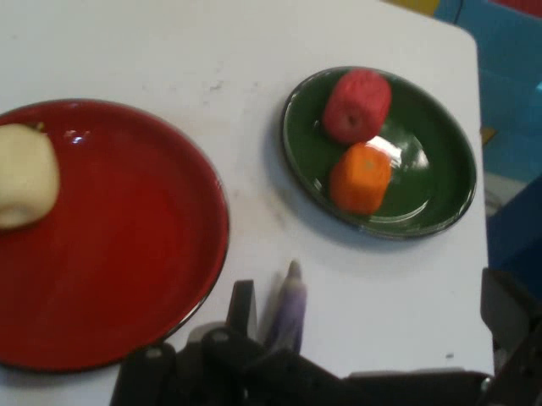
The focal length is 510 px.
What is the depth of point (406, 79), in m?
0.66
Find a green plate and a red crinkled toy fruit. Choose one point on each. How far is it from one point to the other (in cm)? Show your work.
Green plate: pixel (429, 192), depth ~ 56.9 cm
Red crinkled toy fruit: pixel (360, 99), depth ~ 53.0 cm
Gap in the image plane ~ 12.7 cm
Depth gap = 56.9 - 53.0 = 3.9 cm
Straight-line distance = sqrt(gap in the image plane**2 + depth gap**2) = sqrt(12.7**2 + 3.9**2) = 13.3 cm
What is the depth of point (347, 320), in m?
0.47
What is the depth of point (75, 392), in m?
0.38
